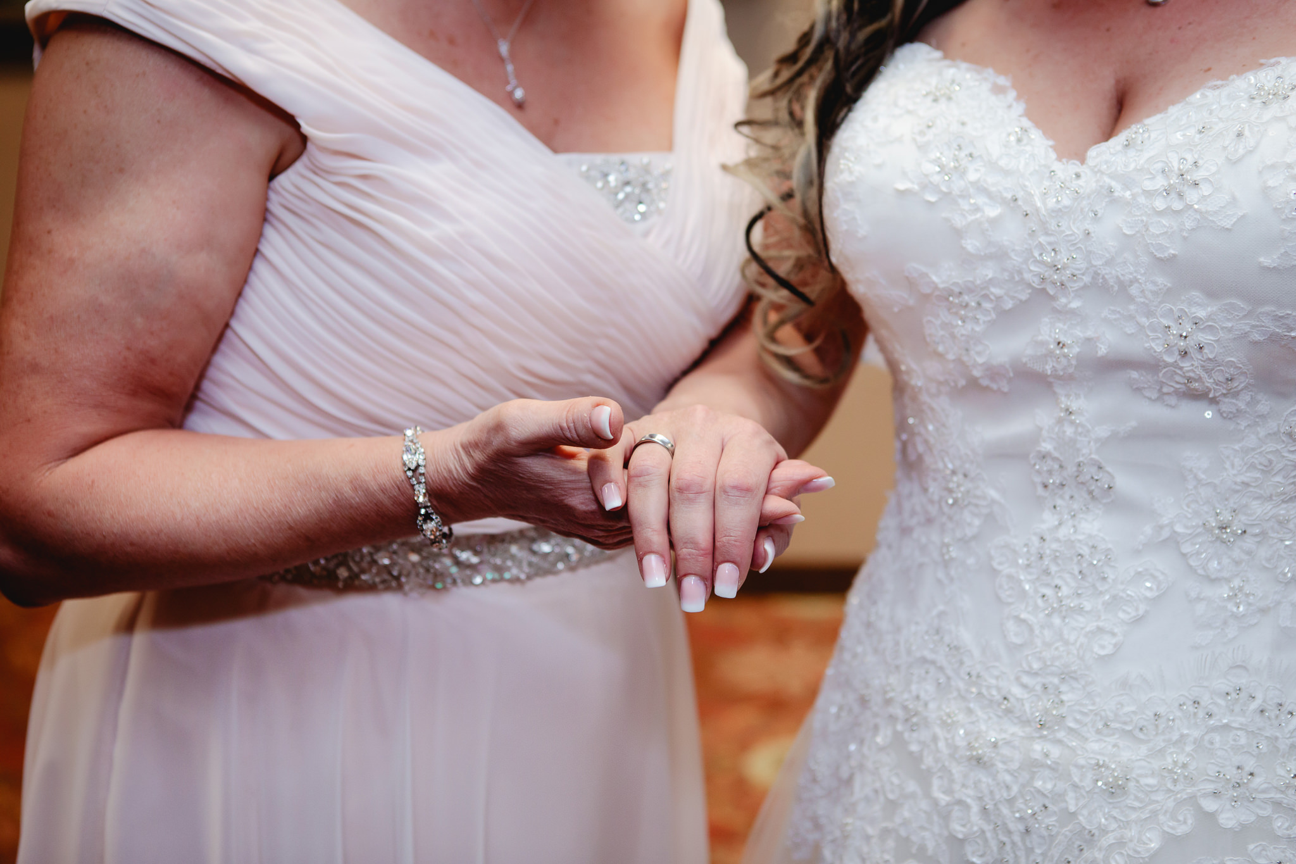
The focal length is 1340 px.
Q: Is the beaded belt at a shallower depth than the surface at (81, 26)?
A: No
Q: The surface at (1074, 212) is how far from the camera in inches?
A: About 23.8 in
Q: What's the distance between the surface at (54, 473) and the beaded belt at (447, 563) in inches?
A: About 7.7 in
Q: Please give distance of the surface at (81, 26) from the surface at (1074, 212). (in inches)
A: About 17.7 in
